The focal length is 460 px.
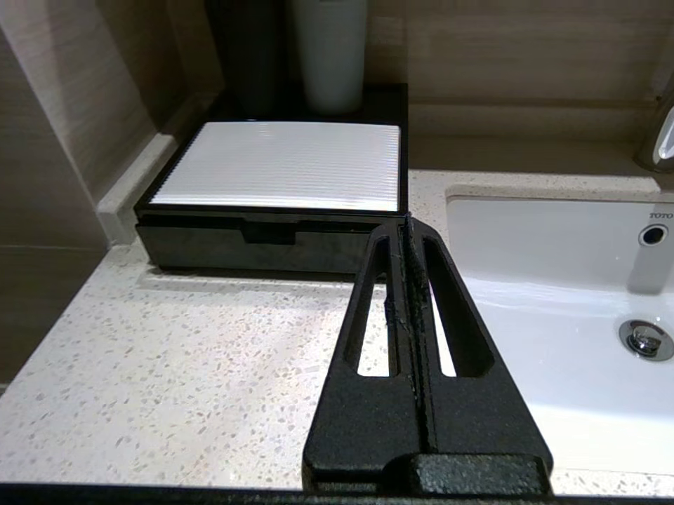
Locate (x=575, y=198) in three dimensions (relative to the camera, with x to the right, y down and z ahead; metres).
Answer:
(0.257, -0.058, 0.474)

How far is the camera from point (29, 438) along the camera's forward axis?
29.5 cm

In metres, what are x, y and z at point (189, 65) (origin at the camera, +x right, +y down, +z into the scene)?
(-0.177, -0.225, 0.558)

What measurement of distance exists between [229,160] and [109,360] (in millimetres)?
189

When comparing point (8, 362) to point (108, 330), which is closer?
point (108, 330)

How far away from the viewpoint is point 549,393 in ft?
1.46

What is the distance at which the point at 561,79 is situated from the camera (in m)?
0.51

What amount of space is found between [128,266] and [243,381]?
0.17 m

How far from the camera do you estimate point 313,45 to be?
43.8 centimetres

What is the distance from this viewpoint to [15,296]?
500 millimetres

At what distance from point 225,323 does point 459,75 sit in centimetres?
38.4

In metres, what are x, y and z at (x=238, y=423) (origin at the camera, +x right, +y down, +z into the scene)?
(-0.063, 0.109, 0.292)

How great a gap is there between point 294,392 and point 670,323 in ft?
1.51

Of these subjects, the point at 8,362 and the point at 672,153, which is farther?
the point at 8,362

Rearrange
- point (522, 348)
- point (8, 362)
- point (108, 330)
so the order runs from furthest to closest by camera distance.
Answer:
point (8, 362) → point (522, 348) → point (108, 330)

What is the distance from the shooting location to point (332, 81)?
0.46 m

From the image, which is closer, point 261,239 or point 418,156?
point 261,239

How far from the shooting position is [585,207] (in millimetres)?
475

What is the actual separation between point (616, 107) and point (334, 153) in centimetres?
35.3

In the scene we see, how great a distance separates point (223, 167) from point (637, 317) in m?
0.49

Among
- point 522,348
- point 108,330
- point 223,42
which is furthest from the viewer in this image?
point 522,348

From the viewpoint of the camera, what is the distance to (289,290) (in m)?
0.38

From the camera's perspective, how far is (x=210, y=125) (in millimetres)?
466
